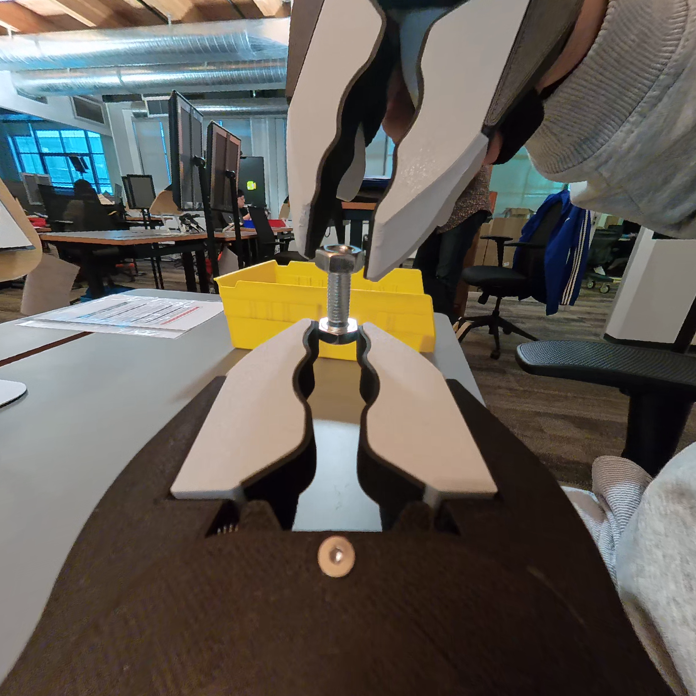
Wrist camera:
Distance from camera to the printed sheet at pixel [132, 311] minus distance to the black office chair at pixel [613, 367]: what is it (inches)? 9.7 inches
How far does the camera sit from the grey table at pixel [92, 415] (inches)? 11.7 inches
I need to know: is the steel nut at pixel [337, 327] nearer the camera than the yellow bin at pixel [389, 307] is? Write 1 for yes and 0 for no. 1
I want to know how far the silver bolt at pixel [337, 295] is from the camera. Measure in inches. 5.0 inches
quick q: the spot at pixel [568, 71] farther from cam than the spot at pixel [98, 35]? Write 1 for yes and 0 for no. 0
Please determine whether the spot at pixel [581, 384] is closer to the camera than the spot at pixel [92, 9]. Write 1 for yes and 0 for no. 1
